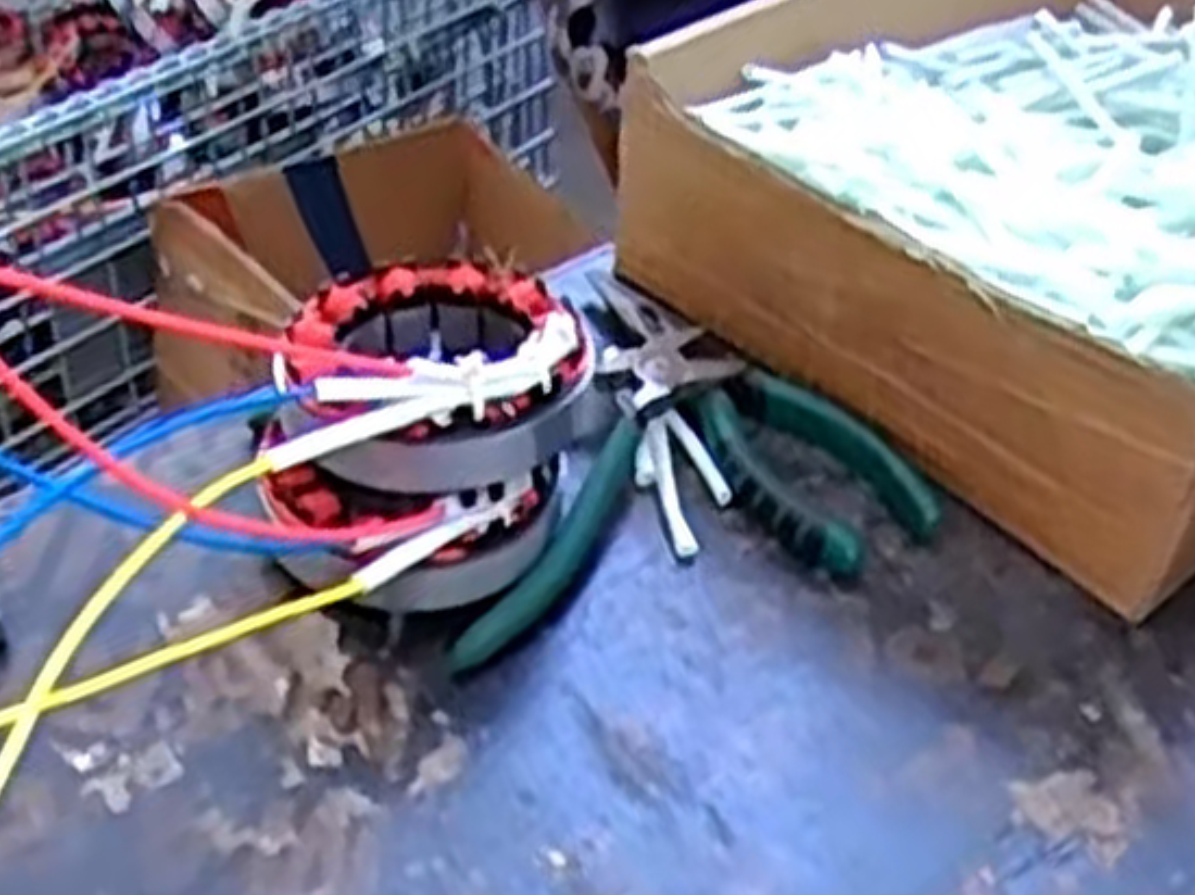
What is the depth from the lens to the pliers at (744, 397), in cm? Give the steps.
Edges: (593, 313), (940, 518)
Real size parallel to the image plane ≈ 13.2 cm
Size in pixels = √((940 − 593)² + (518 − 313)²) = 403 px
Focal length ≈ 1670 px
Distance from the camera = focal length × real size / size in pixels = 1670 × 13.2 / 403 = 54.7 cm
